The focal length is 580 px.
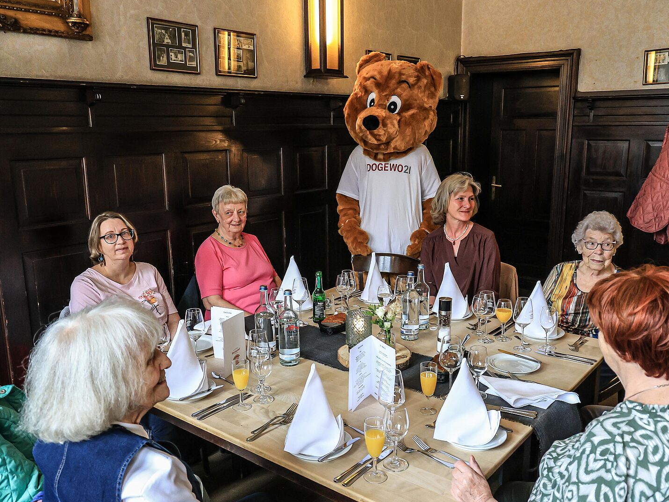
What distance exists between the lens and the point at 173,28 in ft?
11.6

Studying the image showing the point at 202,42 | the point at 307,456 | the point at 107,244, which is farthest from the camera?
the point at 202,42

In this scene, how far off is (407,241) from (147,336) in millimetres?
3117

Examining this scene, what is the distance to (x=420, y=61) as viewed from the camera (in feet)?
17.2

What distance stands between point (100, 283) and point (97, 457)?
1.74m

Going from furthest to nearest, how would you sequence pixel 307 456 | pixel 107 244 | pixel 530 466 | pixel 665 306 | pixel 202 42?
pixel 202 42 → pixel 107 244 → pixel 530 466 → pixel 307 456 → pixel 665 306

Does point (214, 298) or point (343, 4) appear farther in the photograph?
point (343, 4)

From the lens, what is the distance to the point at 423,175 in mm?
4261

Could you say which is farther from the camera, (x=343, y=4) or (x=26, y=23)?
(x=343, y=4)

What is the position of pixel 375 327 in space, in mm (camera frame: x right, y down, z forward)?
(170, 314, 2387)

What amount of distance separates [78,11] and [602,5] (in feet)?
14.0

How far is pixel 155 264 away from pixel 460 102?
3.67m

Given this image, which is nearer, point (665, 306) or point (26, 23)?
point (665, 306)

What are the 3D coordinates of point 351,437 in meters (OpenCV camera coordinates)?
(0.05, 0.54, 1.69)

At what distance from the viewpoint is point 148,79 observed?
136 inches

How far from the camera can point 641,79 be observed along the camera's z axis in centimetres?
496

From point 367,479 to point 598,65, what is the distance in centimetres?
484

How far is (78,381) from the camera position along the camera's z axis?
1213 mm

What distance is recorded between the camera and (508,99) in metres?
5.89

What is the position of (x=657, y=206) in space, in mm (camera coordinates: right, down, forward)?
(2524, -346, 4527)

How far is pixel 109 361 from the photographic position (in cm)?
123

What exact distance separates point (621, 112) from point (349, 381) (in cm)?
443

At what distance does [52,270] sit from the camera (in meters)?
3.07
